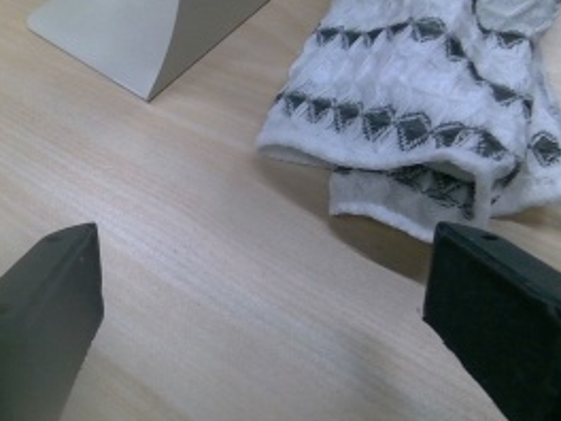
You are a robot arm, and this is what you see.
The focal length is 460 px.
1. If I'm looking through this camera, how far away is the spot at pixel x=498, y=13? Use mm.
183 millimetres.
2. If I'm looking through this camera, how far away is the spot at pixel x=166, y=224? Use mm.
150 millimetres.
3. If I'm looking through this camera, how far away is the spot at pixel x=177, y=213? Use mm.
153 millimetres.
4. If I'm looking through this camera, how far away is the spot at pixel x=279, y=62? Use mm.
191 millimetres.
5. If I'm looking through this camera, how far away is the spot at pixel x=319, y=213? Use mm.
155 millimetres.
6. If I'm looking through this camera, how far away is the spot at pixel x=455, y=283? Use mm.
90 millimetres.
